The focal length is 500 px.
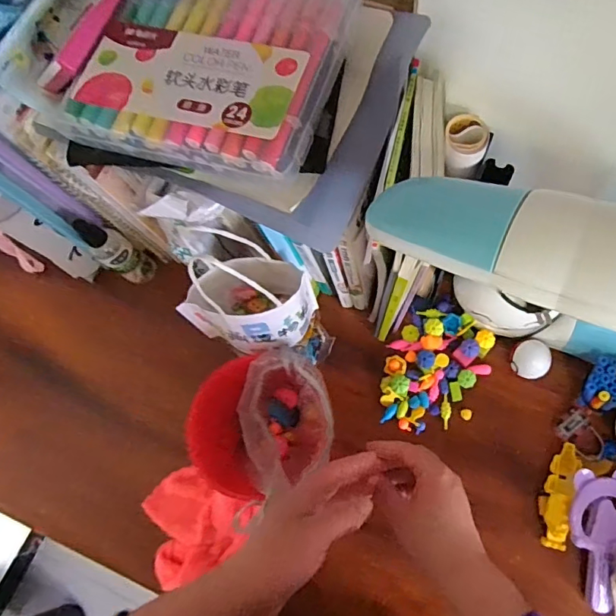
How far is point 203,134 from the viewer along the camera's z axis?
356 mm

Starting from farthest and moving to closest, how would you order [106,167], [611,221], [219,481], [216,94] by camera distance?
[219,481], [106,167], [216,94], [611,221]

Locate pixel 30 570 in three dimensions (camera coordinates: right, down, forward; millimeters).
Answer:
(-701, 678, 1447)

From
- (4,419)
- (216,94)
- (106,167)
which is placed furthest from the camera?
(4,419)

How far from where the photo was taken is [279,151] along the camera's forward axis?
33.6 cm

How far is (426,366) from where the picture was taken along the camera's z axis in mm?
570

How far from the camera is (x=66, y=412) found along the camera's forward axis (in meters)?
0.78

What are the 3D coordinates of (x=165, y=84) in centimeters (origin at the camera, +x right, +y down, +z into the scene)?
(-9.6, -16.0, 36.9)

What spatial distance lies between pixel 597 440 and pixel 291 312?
377 mm

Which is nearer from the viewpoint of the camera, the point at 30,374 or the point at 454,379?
the point at 454,379

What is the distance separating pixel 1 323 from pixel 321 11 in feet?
2.04

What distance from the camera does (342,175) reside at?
1.216ft

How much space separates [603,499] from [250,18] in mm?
560

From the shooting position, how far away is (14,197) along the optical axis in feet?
1.69

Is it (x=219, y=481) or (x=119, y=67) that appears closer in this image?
(x=119, y=67)

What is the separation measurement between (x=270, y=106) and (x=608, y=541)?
530 millimetres

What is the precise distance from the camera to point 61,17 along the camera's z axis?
0.44 metres

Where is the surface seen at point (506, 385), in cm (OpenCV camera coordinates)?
(24.2, 9.2, 56.8)

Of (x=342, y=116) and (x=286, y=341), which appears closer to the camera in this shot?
(x=342, y=116)

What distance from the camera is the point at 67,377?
77.6cm

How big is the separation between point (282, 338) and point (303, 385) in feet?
0.17

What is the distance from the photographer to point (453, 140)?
1.470 feet

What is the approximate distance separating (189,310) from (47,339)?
353 millimetres
